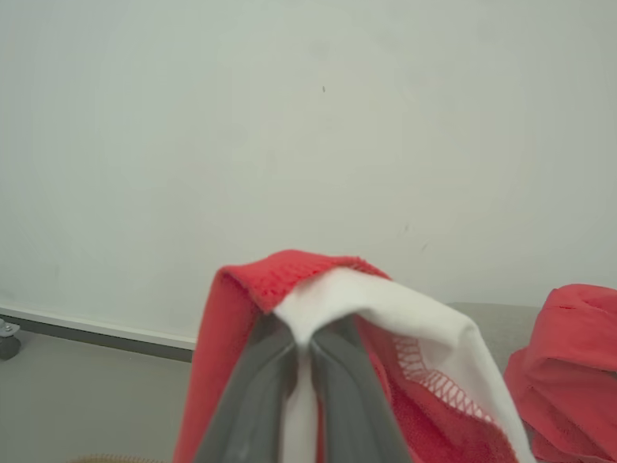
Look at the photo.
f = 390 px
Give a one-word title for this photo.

Laundry

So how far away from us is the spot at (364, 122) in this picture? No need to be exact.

about 61cm

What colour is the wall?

The wall is a pale greyish white.

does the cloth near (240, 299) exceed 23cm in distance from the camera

nope

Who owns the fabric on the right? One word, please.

Unknown

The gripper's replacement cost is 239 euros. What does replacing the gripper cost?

239 euros

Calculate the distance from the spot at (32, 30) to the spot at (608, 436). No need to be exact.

about 95cm

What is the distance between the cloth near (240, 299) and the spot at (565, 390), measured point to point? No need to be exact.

about 29cm

